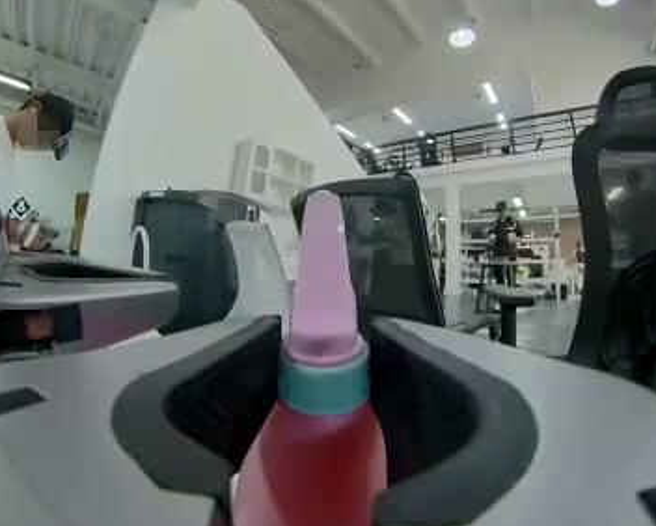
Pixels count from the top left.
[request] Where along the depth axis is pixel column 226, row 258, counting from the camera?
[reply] Looks like 52.3 in.
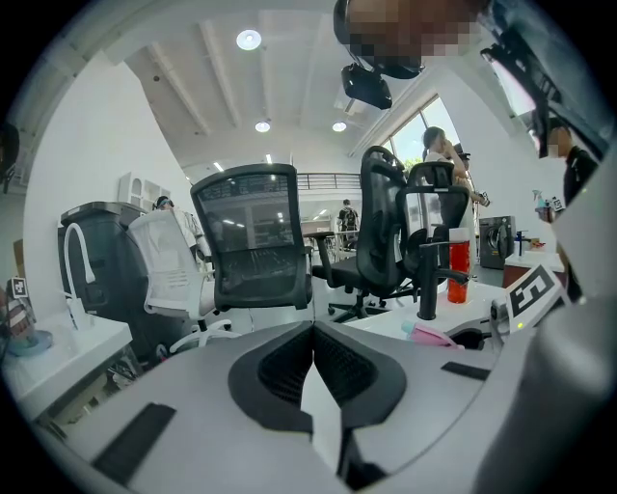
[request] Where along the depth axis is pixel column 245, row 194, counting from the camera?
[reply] Looks like 20.4 in.
